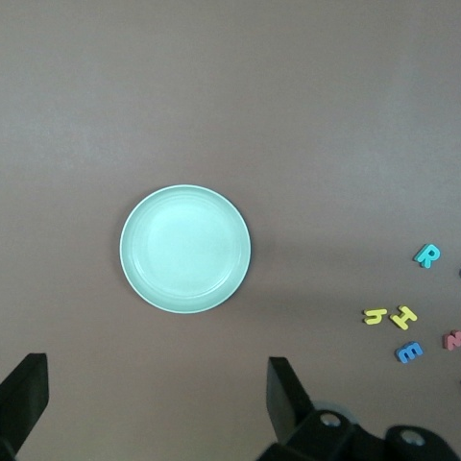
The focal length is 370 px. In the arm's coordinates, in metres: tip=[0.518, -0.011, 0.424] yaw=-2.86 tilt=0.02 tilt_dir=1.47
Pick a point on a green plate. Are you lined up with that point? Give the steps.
Green plate: pixel (185, 245)
Spot straight below the gripper: (177, 246)
Gap right in the picture ≈ 0.014 m
Gap up in the picture ≈ 0.001 m
Picture right, in the arm's axes = (cos(yaw), sin(yaw)) = (cos(-2.86), sin(-2.86)) = (-0.961, -0.278)
Picture up, in the arm's axes = (-sin(yaw), cos(yaw)) = (0.278, -0.961)
Move = gap right × picture right + gap up × picture up = 0.014 × (-0.961, -0.278) + 0.001 × (0.278, -0.961) = (-0.013, -0.005) m
Target = tip + move = (0.518, -0.011) + (-0.013, -0.005) = (0.505, -0.016) m
Distance to move = √((-0.013)² + (-0.005)²) = 0.014 m
Lined up (within 0.02 m)? 0.014 < 0.02, so yes
